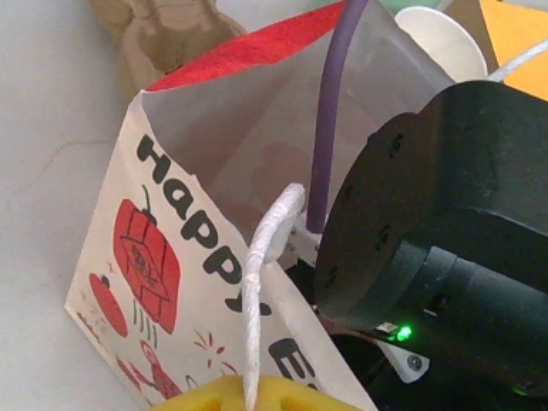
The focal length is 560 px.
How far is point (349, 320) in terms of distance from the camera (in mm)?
138

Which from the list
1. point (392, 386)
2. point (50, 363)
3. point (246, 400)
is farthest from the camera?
point (50, 363)

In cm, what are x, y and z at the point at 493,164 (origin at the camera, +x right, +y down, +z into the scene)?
(4.3, -0.8, 11.3)

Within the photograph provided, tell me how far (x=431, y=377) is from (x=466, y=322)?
0.09m

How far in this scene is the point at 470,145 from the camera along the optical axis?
4.54 inches

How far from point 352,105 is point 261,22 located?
35.4 cm

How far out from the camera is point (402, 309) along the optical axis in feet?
0.42

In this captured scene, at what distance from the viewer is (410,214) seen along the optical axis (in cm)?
11.8

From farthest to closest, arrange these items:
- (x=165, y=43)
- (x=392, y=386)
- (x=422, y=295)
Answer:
1. (x=165, y=43)
2. (x=392, y=386)
3. (x=422, y=295)

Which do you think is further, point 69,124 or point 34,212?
point 69,124

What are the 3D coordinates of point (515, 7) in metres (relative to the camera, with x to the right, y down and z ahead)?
(0.287, -0.235, 0.675)

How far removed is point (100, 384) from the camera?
1.205ft

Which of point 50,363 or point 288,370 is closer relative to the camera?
point 288,370

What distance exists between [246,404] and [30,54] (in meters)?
0.45

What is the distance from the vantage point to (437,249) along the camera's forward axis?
0.398 feet

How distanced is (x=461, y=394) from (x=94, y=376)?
10.01 inches

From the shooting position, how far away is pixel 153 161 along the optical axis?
164 millimetres

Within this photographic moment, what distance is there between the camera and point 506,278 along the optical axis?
12.7cm

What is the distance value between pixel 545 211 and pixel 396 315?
0.130 feet

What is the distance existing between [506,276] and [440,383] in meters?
0.10

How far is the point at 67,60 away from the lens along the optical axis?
0.46 meters

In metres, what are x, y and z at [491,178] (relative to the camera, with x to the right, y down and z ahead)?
(0.042, -0.005, 0.111)
